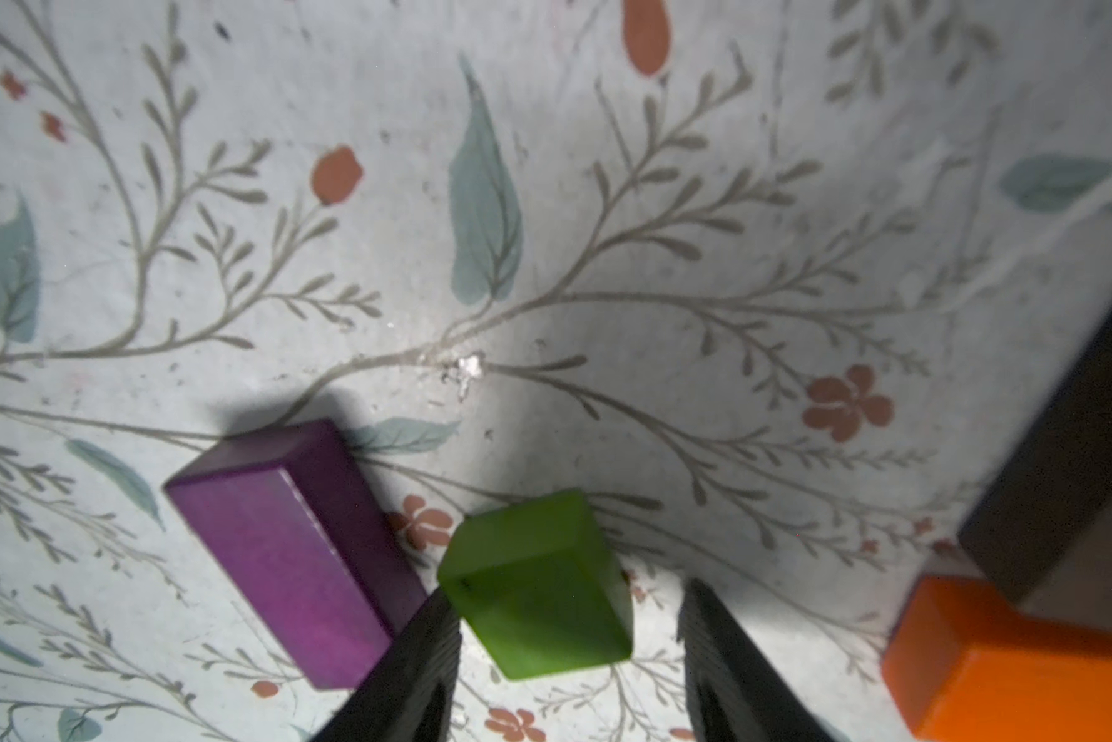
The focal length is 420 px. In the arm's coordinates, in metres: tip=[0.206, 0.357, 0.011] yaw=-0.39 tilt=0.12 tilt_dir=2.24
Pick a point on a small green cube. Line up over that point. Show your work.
Small green cube: at (537, 582)
Going straight down, the gripper lands at: (579, 609)
Error right in the image ≈ -0.007 m
Error up in the image ≈ 0.019 m
Image right, in the arm's axes = (cos(yaw), sin(yaw)) = (cos(-0.39), sin(-0.39)) = (0.925, -0.380)
Image up, in the arm's axes = (-sin(yaw), cos(yaw)) = (0.380, 0.925)
Move = error right * image right + error up * image up = -0.007 * (0.925, -0.380) + 0.019 * (0.380, 0.925) = (0.001, 0.020) m
Target = tip + move = (0.206, 0.357) + (0.001, 0.020) = (0.207, 0.377) m
Distance to move = sqrt(0.001^2 + 0.020^2) = 0.02002 m
Already lined up (within 0.02 m)? 0.02002 >= 0.02, so no
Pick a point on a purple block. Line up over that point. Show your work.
Purple block: at (288, 553)
Going straight down, the gripper lands at: (579, 609)
Error right in the image ≈ -0.054 m
Error up in the image ≈ 0.022 m
Image right, in the arm's axes = (cos(yaw), sin(yaw)) = (cos(-0.39), sin(-0.39)) = (0.925, -0.380)
Image up, in the arm's axes = (-sin(yaw), cos(yaw)) = (0.380, 0.925)
Move = error right * image right + error up * image up = -0.054 * (0.925, -0.380) + 0.022 * (0.380, 0.925) = (-0.042, 0.041) m
Target = tip + move = (0.206, 0.357) + (-0.042, 0.041) = (0.164, 0.398) m
Distance to move = sqrt((-0.042)^2 + 0.041^2) = 0.059 m
Already lined up (within 0.02 m)? 0.059 >= 0.02, so no
